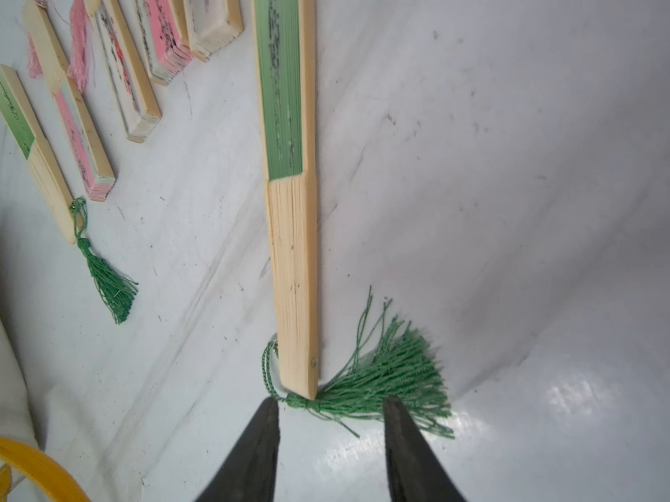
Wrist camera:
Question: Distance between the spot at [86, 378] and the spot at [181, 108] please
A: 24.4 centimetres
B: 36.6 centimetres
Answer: A

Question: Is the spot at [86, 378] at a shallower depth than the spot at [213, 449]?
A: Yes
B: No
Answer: B

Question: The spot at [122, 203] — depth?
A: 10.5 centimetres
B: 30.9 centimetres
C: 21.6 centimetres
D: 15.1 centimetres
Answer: C

